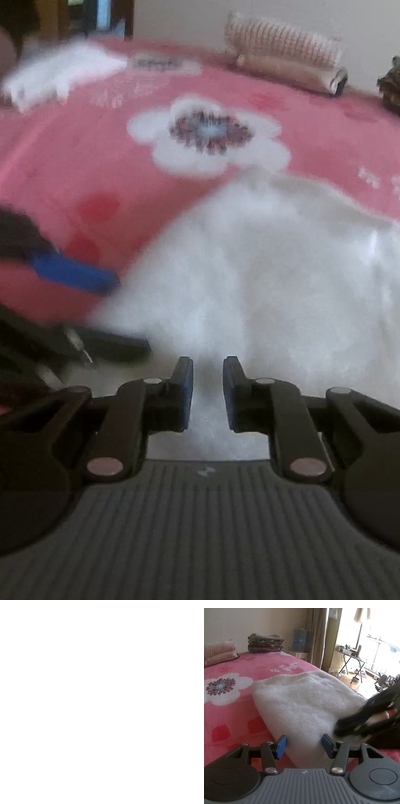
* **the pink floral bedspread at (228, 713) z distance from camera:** 23.8 centimetres
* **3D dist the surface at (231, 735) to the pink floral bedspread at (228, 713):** 7.3 centimetres
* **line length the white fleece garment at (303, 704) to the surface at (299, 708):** 1.4 centimetres
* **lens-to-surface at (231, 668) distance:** 48.7 centimetres
